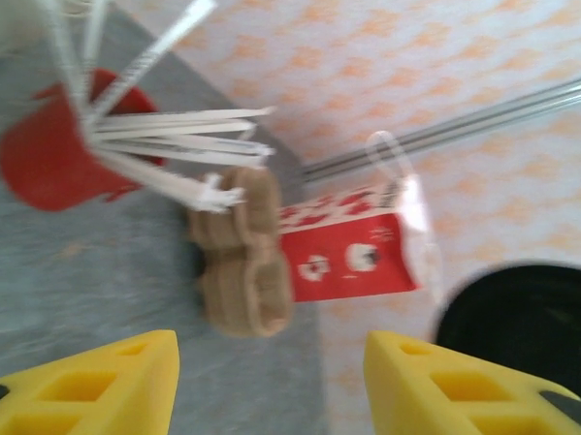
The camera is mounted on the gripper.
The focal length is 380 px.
- fingers to the red cup forward along the tool axis: 22 centimetres
- lateral correction for the red cup: Left 18 centimetres
